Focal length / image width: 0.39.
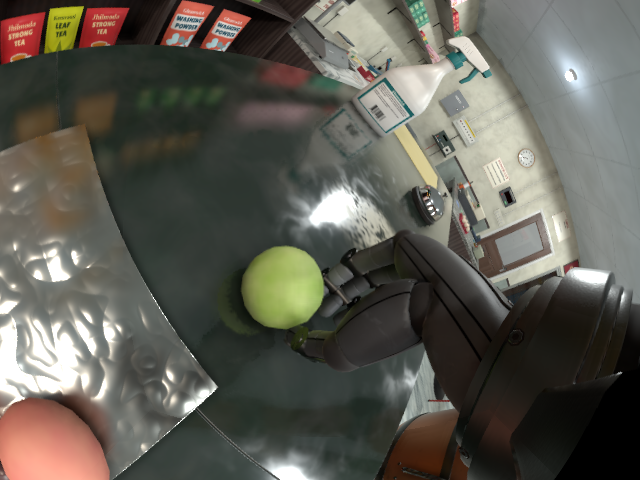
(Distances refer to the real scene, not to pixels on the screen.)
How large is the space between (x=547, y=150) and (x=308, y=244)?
438.8cm

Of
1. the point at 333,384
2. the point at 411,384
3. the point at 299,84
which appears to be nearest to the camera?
the point at 333,384

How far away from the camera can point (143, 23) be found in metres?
0.573

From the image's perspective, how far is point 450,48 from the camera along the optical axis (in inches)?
94.40

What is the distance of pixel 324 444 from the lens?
132 mm

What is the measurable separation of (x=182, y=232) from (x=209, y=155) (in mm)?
64

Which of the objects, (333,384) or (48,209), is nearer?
(48,209)

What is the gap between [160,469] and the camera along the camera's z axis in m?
0.065

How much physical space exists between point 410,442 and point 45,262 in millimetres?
583

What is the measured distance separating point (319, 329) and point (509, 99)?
13.951 feet

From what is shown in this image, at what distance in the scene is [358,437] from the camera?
154 mm

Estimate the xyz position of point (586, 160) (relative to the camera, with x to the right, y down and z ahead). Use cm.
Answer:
(283.4, -84.5, 147.0)

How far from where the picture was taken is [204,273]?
0.129 meters

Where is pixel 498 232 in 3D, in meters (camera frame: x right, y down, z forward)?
(2.980, -0.125, 3.451)

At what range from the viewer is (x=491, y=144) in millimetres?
3009

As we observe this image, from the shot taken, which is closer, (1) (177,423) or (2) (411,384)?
(1) (177,423)

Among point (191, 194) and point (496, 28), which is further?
point (496, 28)

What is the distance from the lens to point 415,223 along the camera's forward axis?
41.2 centimetres

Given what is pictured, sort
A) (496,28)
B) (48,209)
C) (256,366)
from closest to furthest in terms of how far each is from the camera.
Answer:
1. (48,209)
2. (256,366)
3. (496,28)

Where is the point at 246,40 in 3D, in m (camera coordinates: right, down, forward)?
(-0.430, -1.166, 1.096)

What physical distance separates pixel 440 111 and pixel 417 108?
372.9 cm

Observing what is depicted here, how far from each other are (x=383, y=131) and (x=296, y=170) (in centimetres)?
30.6

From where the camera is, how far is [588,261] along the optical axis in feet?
7.446
